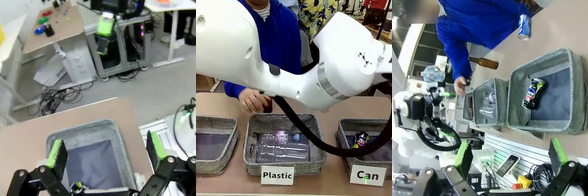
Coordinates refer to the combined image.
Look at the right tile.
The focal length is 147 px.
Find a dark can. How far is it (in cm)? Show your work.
Position in the image: (533, 93)
Edges: (527, 108), (539, 79)
Size in pixels = sqrt((539 - 527)^2 + (108 - 79)^2) = 31 px
True size ≈ 11.1 cm
Distance from the camera = focal length * true size / size in pixels = 147 * 11.1 / 31 = 52.6 cm
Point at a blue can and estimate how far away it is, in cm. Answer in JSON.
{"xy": [523, 27], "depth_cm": 62.5}
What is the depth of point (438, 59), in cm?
481.5
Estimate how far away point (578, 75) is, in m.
0.34
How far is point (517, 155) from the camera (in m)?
0.82
